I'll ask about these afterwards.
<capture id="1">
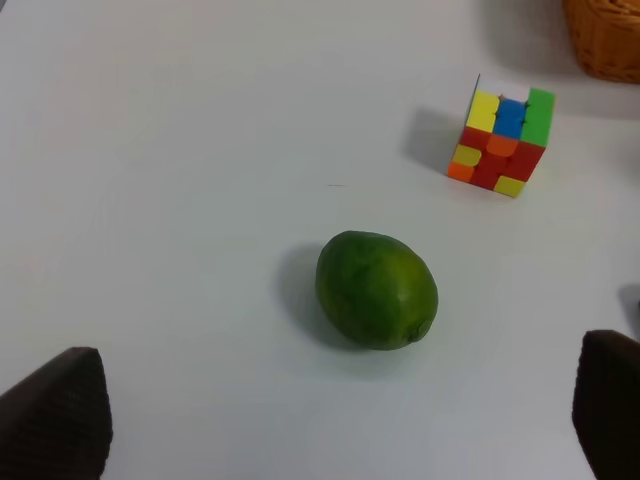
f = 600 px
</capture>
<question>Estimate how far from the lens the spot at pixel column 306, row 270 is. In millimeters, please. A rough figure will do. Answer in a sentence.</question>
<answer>The z-distance from the camera to the spot at pixel column 306, row 270 is 279 millimeters.</answer>
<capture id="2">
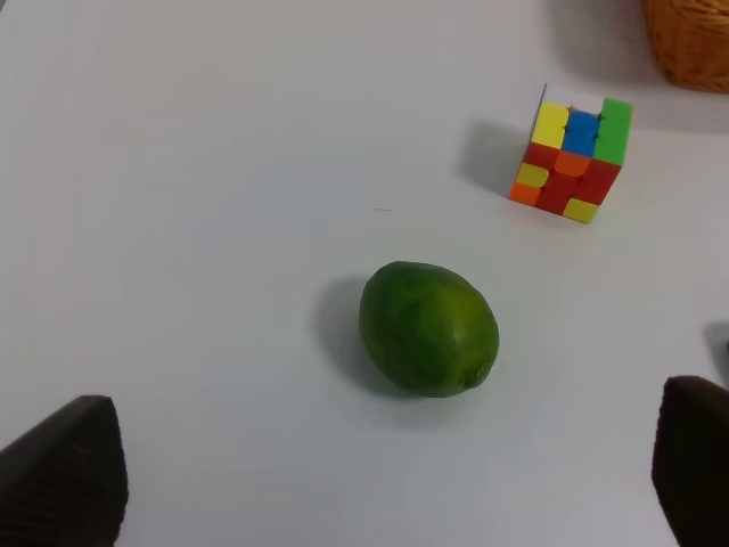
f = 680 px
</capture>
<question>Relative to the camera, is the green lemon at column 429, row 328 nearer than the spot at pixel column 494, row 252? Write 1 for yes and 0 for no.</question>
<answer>1</answer>
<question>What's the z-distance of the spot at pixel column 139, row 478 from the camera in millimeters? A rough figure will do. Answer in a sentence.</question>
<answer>Measured from the camera, the spot at pixel column 139, row 478 is 277 millimeters away.</answer>
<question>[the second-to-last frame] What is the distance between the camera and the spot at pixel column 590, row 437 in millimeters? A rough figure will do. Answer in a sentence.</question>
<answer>The spot at pixel column 590, row 437 lies at roughly 111 millimeters from the camera.</answer>
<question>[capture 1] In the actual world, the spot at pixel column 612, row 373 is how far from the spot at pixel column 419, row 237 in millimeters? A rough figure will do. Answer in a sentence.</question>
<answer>The 3D distance between the spot at pixel column 612, row 373 and the spot at pixel column 419, row 237 comes to 192 millimeters.</answer>
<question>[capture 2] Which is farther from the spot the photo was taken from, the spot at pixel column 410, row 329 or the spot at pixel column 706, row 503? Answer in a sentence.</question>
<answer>Of the pair the spot at pixel column 410, row 329 and the spot at pixel column 706, row 503, the one farther out is the spot at pixel column 410, row 329.</answer>
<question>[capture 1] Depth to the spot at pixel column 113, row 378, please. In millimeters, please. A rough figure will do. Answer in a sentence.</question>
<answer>From where the picture was taken, the spot at pixel column 113, row 378 is about 252 millimeters away.</answer>
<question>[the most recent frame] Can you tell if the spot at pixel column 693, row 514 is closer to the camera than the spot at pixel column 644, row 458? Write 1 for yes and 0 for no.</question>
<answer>1</answer>
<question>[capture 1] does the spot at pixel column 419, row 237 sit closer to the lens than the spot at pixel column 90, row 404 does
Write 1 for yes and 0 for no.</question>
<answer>0</answer>
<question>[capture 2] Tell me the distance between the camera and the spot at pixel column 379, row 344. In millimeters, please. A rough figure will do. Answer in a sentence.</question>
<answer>The range from the camera to the spot at pixel column 379, row 344 is 285 millimeters.</answer>
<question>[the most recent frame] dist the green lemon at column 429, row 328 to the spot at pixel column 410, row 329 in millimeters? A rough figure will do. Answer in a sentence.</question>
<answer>distance from the green lemon at column 429, row 328 to the spot at pixel column 410, row 329 is roughly 8 millimeters</answer>
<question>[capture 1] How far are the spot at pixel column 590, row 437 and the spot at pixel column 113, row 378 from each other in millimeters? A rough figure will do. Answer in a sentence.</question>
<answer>In the real scene, the spot at pixel column 590, row 437 and the spot at pixel column 113, row 378 are separated by 196 millimeters, point to point.</answer>
